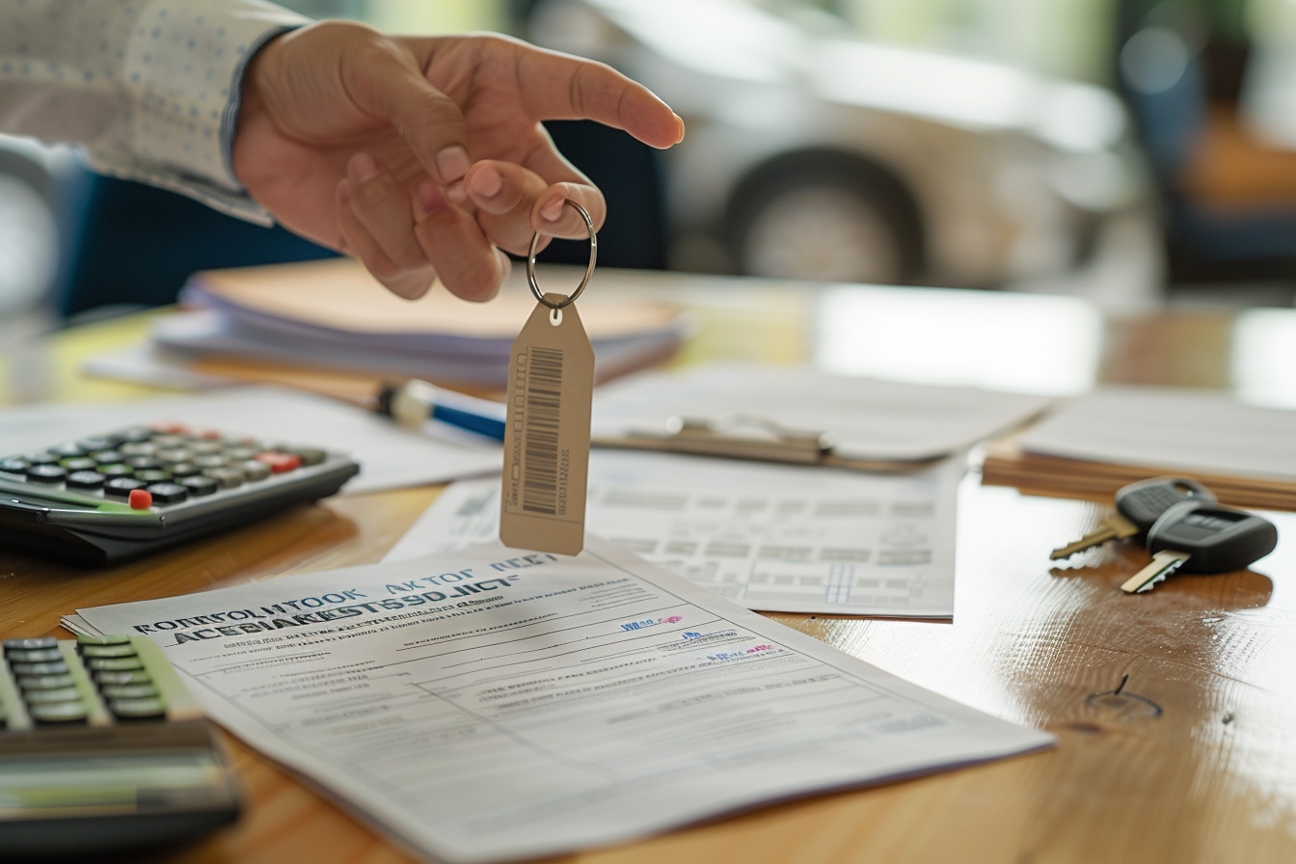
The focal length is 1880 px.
Not the length, the width: how wide is the cardboard tag at <549, 432> in cm? -> around 3.0cm
Not the length, the width: how wide is the key fob at <1212, 535> in cm? -> around 2.7cm
Longest visible extent of the cardboard tag at <549, 432> in cm? -> around 9.4cm
How far is the pen at <440, 408> located from the paper document at <752, 531> in cm? -> around 20.9cm
Guess how far the cardboard tag at <549, 432> is from the lens. (in cm) -> around 68.5cm
